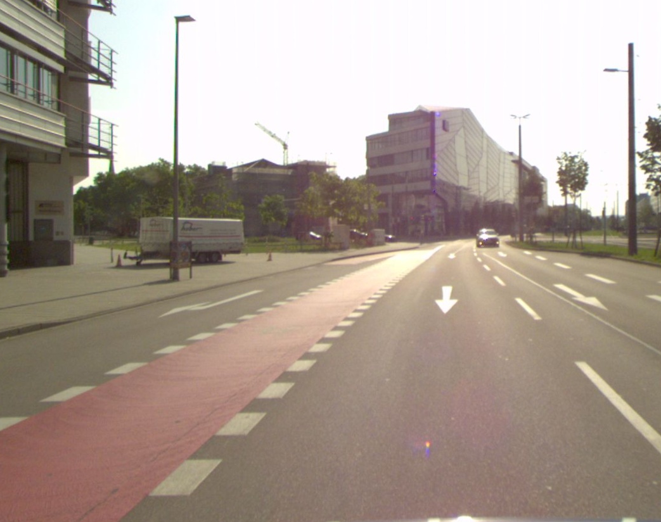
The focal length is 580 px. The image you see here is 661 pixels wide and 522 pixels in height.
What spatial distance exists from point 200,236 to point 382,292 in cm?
1433

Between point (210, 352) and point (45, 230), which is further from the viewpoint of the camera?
point (45, 230)

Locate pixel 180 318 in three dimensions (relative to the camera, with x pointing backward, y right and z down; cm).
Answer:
(-1230, -279, 112)

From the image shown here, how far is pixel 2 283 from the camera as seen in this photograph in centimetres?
1954

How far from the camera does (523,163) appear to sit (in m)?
52.6

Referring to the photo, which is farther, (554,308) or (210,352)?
(554,308)

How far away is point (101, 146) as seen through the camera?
86.0ft

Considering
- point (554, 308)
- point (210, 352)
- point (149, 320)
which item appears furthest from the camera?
point (149, 320)

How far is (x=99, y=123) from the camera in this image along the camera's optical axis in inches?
1026

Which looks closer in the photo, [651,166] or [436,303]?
[436,303]

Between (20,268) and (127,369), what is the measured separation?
20.5 m

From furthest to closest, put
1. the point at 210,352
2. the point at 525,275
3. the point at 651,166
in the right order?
the point at 651,166 > the point at 525,275 > the point at 210,352

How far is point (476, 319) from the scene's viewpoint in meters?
10.3

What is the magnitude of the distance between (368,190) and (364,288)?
37.0 metres

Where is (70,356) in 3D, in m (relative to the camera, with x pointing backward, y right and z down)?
(-8.90, -3.43, 1.31)

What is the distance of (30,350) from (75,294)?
7.38 m

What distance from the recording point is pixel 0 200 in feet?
67.0

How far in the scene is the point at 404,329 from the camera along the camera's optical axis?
9592mm

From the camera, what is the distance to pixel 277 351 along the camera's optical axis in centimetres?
829

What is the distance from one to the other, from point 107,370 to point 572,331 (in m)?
6.50

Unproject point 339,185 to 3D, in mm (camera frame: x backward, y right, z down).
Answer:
(-43689, 1180, -5703)

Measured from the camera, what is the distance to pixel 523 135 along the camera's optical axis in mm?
52461

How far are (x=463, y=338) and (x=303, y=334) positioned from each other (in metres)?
2.64
